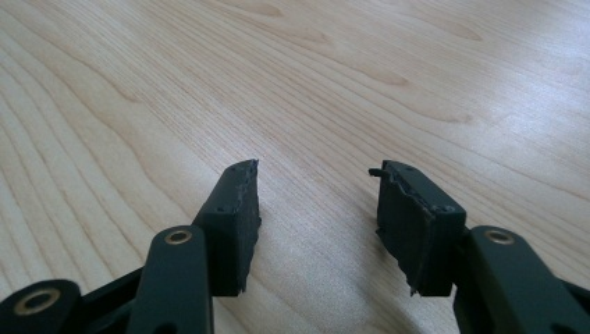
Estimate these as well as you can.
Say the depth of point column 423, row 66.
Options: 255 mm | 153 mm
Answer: 153 mm
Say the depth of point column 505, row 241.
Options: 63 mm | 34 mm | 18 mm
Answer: 63 mm
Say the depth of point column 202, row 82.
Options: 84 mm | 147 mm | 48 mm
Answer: 147 mm
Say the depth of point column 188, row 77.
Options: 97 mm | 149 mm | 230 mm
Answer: 149 mm
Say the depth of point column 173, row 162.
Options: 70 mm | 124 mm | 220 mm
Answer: 124 mm
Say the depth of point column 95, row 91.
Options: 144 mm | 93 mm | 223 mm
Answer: 144 mm
